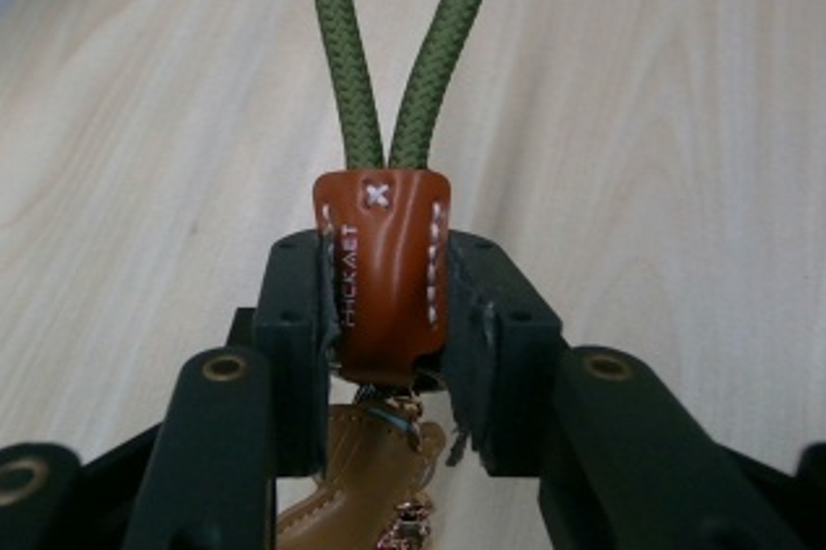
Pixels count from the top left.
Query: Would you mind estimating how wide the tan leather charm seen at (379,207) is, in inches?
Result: Around 0.7 in, I'd say.
